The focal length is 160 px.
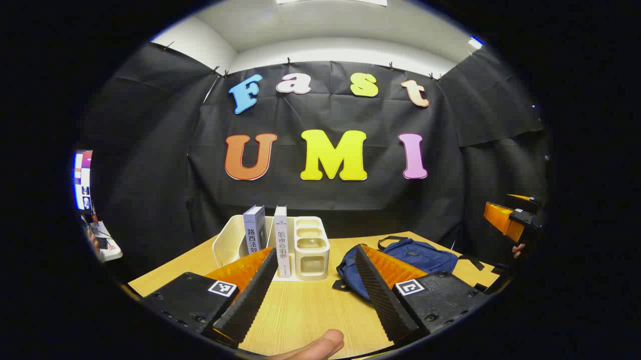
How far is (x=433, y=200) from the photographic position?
2.416 ft

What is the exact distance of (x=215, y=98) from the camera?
0.76m

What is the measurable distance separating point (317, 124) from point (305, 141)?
0.13 m

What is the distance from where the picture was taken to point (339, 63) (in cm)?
80.8

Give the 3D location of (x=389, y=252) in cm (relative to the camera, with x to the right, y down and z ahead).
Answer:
(25.5, 28.7, 48.0)

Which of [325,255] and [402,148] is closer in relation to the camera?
[325,255]

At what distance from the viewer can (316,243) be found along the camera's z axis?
44.3cm

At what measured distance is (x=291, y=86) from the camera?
2.653 ft

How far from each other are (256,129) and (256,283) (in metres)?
0.89

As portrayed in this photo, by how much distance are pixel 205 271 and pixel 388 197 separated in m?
0.89

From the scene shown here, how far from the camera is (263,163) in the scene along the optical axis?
790 mm

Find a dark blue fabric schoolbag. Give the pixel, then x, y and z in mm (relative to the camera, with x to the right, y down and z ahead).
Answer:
(423, 254), at (351, 275, 395)

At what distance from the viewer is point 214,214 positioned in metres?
0.76

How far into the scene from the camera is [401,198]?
0.78 metres

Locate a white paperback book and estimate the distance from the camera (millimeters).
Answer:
(281, 240), 390 millimeters

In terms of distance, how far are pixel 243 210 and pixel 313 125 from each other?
2.111 feet

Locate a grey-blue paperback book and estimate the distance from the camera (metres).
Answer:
(254,231), 0.368 metres

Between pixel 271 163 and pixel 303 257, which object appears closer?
pixel 303 257

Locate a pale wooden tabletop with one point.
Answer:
(300,310)

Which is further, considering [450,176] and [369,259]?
[450,176]

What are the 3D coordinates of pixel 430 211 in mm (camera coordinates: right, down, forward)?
(648, 192, 744)
